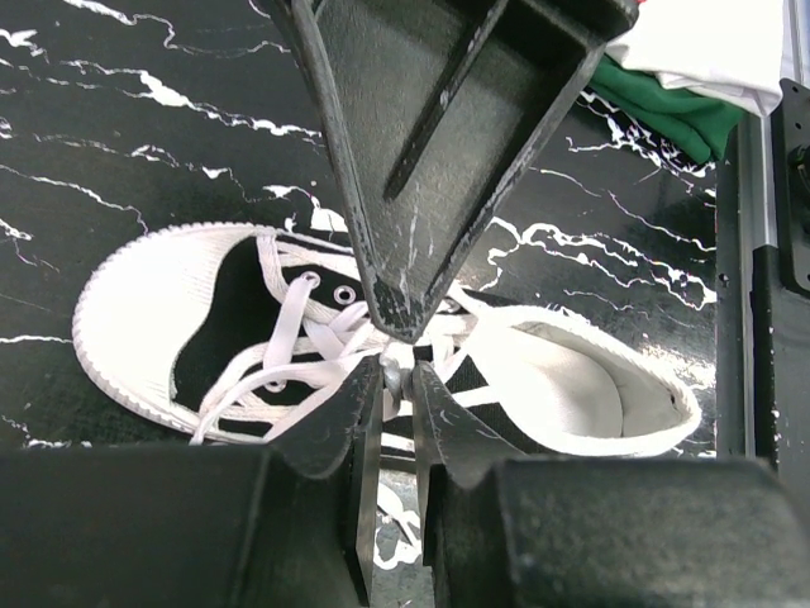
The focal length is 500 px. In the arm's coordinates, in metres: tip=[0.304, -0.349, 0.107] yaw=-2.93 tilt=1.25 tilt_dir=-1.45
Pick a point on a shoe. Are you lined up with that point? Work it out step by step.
Shoe: pixel (220, 329)
Where the gripper would land if it went straight down: (398, 374)
Error right in the image ~ -0.059 m
Error up in the image ~ 0.025 m
Image right, in the arm's axes = (cos(yaw), sin(yaw)) = (cos(-2.93), sin(-2.93)) = (-0.978, -0.210)
Image up, in the arm's axes = (-sin(yaw), cos(yaw)) = (0.210, -0.978)
Move = error right * image right + error up * image up = -0.059 * (-0.978, -0.210) + 0.025 * (0.210, -0.978) = (0.063, -0.012) m
New position = tip + move = (0.304, -0.349) + (0.063, -0.012) = (0.367, -0.361) m
Length of the move = sqrt(0.063**2 + (-0.012)**2) = 0.064 m
Lined up (within 0.02 m)? 0.064 >= 0.02, so no
